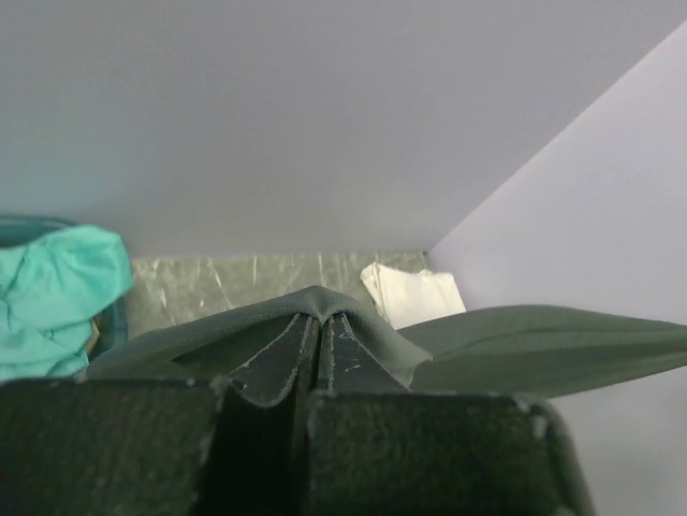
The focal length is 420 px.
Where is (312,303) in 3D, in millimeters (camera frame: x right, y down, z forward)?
(-10, 14, 142)

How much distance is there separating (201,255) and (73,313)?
0.836ft

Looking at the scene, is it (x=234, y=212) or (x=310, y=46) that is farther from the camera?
(x=234, y=212)

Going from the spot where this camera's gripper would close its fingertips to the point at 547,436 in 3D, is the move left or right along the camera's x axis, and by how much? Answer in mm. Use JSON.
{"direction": "right", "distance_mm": 21}

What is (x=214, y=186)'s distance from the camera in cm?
60.9

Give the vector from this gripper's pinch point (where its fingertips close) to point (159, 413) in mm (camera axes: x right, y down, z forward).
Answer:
(-8, -6, -117)

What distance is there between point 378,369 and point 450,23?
0.541m

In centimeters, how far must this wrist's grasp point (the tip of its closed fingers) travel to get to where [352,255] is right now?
80.0

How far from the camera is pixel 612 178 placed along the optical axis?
2.513 feet

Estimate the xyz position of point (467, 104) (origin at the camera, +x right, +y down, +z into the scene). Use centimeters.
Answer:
(19.7, -24.5, 65.7)

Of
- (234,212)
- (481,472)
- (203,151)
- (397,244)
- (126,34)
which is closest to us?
(481,472)

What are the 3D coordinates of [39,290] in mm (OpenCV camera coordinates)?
(-376, 37, 516)

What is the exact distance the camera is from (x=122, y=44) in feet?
1.302

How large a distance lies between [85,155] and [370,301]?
1.913 feet

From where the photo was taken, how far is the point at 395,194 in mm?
808

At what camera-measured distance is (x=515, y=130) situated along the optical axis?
773 mm

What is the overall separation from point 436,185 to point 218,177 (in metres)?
0.437

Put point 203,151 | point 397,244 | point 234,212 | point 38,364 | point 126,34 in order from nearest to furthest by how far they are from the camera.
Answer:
point 126,34 → point 38,364 → point 203,151 → point 234,212 → point 397,244

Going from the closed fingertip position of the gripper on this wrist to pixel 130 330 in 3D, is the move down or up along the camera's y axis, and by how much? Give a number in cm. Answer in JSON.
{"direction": "down", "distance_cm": 8.3}

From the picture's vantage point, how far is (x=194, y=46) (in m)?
0.423

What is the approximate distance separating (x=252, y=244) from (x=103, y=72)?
1.325 ft

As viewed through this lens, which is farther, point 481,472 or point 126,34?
point 126,34

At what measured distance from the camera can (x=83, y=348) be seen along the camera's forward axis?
1.655 ft

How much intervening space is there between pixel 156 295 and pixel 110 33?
0.386m

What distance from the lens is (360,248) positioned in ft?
3.132

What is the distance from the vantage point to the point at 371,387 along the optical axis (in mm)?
76
